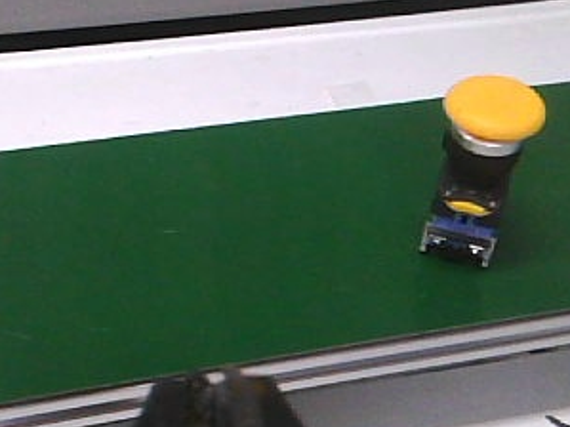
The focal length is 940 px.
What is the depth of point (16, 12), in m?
0.63
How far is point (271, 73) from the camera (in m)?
0.63
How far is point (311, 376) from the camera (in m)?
0.37
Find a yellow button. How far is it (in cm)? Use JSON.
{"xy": [500, 109], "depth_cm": 37.3}
